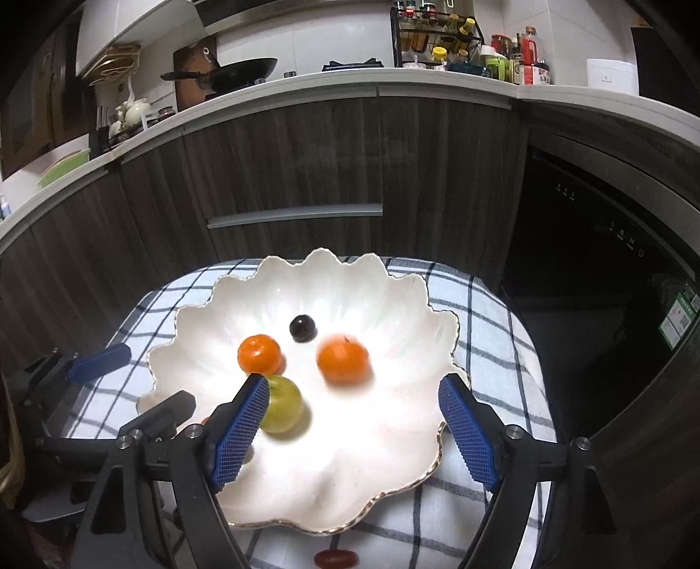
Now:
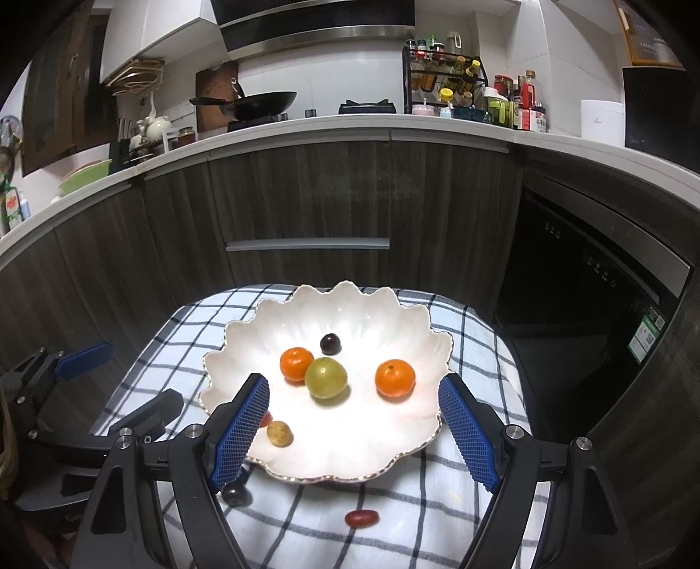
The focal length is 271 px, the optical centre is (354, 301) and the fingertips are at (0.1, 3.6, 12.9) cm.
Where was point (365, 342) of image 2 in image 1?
[347, 325]
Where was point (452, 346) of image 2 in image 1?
[457, 330]
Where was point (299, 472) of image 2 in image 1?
[251, 514]
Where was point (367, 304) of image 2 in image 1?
[348, 276]
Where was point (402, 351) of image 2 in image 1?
[393, 335]
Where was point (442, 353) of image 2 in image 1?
[444, 340]
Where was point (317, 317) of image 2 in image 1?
[287, 295]
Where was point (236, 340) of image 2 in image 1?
[190, 328]
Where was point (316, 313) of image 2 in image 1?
[286, 290]
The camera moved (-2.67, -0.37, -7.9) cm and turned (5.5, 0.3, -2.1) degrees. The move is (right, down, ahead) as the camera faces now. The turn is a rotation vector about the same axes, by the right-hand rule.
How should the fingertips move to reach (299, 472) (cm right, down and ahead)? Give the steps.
In image 1: (251, 514)
Lens distortion: too large to triangulate
Depth by eye ~ 19.8 cm
Right of the camera ~ -4.8 cm
Down from the camera ~ 15.0 cm
From the fingertips = (right, down, depth) - fingertips = (-4.8, 15.0, 19.8) - (0.1, 3.6, 12.9) = (-4.9, 11.4, 6.9) cm
Would the fingertips close on that exact spot? no
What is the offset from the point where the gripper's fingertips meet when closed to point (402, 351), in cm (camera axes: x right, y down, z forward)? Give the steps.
In image 1: (393, 335)
Lens distortion: too large to triangulate
Depth by eye ~ 33.7 cm
Right of the camera ~ 6.1 cm
Down from the camera ~ 6.4 cm
From the fingertips = (right, down, depth) - fingertips = (6.1, 6.4, 33.7) - (0.1, 3.6, 12.9) = (6.0, 2.8, 20.8) cm
Would the fingertips close on that exact spot? no
